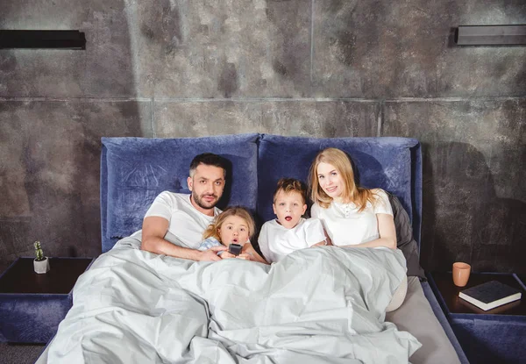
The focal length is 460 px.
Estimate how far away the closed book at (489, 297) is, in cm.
220.9
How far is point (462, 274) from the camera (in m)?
2.365
